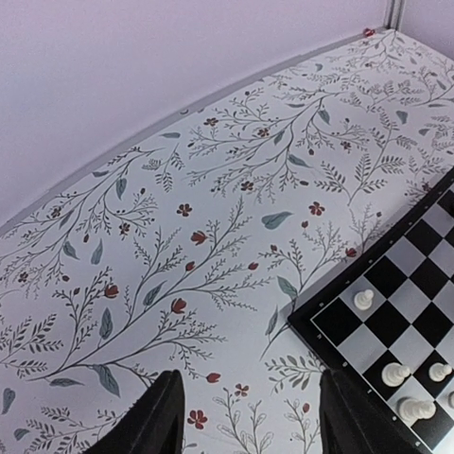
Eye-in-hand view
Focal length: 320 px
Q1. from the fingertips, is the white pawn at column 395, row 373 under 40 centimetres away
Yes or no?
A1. Yes.

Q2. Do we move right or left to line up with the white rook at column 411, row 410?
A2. right

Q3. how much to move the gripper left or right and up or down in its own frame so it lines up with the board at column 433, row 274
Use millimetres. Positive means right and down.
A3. (+172, +73)

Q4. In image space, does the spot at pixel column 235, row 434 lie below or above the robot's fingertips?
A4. Below.

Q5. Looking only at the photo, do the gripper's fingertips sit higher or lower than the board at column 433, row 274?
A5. Lower.

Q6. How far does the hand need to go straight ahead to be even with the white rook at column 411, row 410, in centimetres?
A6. 6.0

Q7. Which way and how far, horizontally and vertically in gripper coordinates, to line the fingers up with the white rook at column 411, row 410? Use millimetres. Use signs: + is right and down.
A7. (+129, +138)

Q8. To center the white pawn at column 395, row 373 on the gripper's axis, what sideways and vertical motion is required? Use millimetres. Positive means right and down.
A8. (+116, +117)

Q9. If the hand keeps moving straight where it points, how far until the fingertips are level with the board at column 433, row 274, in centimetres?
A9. 16.0

